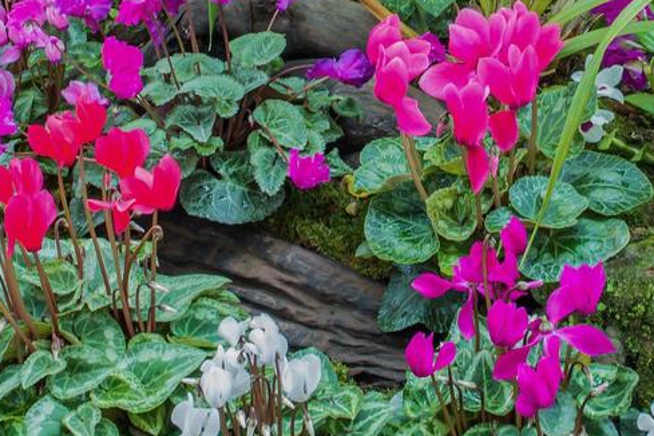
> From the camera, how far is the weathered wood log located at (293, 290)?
roughly 127.4 cm
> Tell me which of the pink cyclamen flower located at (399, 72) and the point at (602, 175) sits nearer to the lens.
the pink cyclamen flower located at (399, 72)
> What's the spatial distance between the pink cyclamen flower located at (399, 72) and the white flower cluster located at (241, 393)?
roughly 25.5 cm
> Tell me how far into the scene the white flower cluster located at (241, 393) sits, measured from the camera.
roughly 102.7 cm
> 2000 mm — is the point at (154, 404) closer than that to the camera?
yes
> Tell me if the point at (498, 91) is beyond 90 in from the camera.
no
